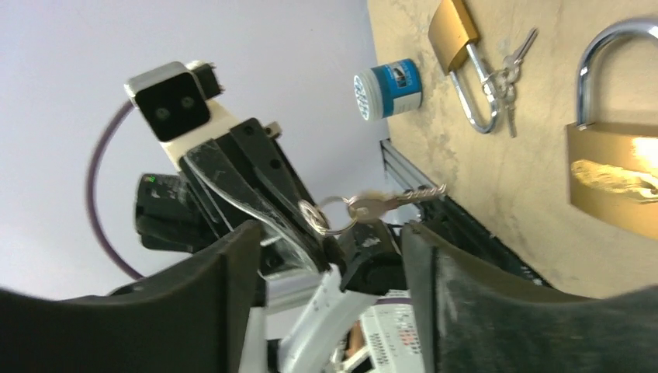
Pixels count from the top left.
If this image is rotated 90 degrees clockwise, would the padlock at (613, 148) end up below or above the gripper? below
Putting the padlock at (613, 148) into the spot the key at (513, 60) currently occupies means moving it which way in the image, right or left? left
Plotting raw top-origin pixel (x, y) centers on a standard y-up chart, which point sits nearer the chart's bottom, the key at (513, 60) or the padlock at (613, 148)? the key
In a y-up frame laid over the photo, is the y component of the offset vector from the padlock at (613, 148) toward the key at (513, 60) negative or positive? positive
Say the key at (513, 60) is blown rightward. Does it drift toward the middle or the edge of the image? the edge
